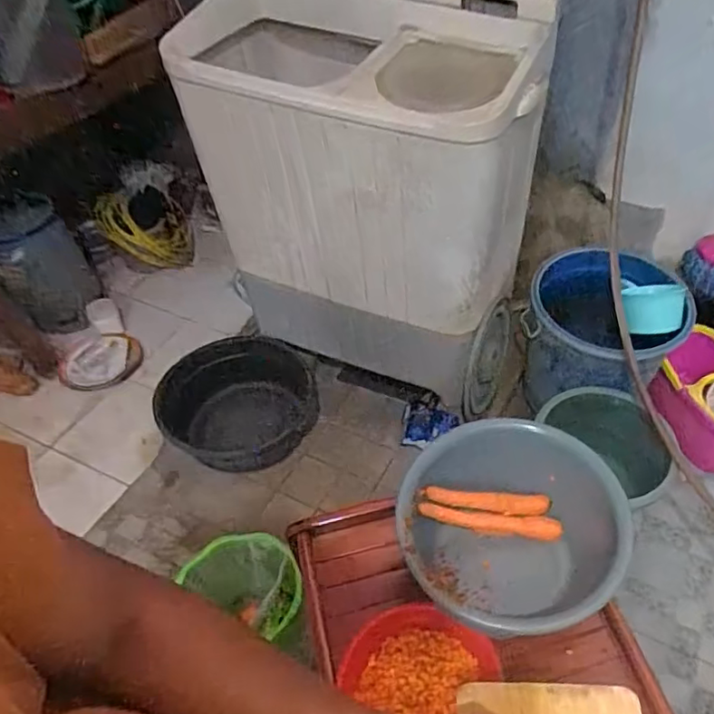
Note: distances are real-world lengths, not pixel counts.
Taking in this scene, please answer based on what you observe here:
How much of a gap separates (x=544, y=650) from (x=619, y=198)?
5.100ft

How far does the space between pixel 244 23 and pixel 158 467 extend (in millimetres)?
1122

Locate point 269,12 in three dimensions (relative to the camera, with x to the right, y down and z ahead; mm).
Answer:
(-177, -757, 1416)

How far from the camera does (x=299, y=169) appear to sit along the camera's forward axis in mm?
1303

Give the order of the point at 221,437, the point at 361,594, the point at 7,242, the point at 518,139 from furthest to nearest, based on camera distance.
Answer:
the point at 7,242, the point at 221,437, the point at 518,139, the point at 361,594

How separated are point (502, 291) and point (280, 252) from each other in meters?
0.572

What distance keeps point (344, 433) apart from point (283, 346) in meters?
0.328

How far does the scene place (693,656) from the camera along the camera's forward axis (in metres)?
1.198

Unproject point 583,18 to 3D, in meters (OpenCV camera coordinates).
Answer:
(0.661, -0.969, 1.680)

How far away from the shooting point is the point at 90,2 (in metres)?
1.711

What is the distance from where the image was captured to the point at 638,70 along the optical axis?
5.491ft

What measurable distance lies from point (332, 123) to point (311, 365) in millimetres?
806

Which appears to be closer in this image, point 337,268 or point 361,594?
point 361,594

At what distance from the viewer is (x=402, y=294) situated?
140.1 centimetres

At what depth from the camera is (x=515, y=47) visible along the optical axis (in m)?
1.252

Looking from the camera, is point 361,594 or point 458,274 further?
point 458,274

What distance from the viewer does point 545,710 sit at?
0.509m

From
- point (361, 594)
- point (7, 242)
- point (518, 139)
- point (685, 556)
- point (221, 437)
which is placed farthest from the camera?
point (7, 242)

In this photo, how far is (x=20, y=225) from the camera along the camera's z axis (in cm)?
184.2

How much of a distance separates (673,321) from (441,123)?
2.788ft

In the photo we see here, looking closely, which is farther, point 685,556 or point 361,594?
point 685,556

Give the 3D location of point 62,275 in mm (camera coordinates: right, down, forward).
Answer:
(-848, -226, 1906)

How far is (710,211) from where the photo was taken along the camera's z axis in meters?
1.661
